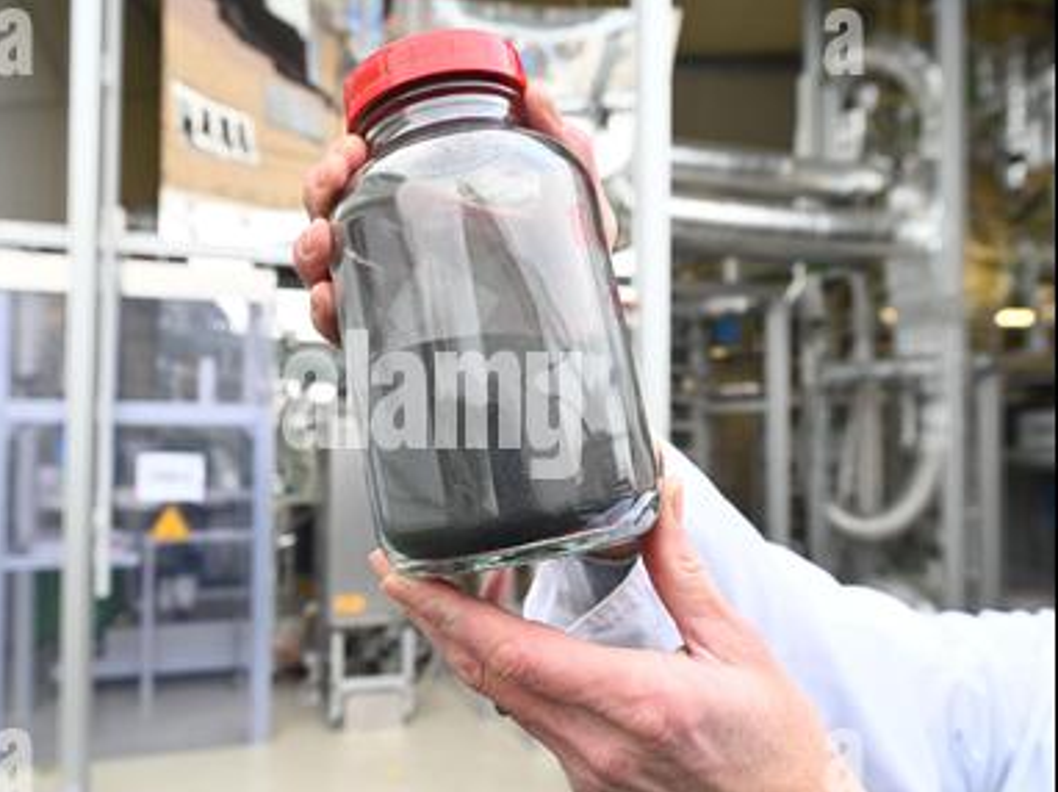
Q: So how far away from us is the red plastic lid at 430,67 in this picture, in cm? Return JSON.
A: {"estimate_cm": 27.1}
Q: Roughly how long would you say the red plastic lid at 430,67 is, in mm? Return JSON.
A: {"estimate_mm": 57}
